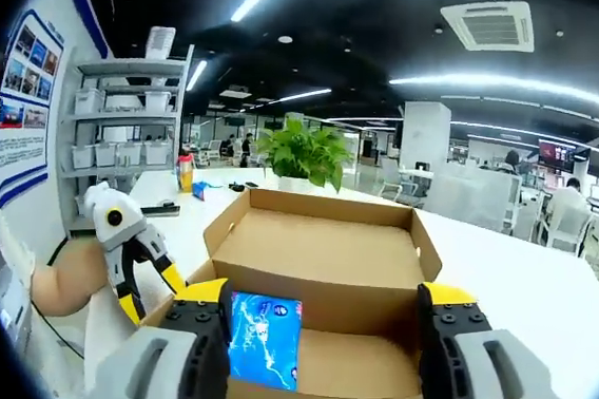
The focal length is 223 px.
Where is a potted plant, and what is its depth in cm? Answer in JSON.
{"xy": [304, 155], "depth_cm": 73.2}
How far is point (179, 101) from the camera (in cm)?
187.4
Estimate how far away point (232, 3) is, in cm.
189.8
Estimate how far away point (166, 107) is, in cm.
200.9
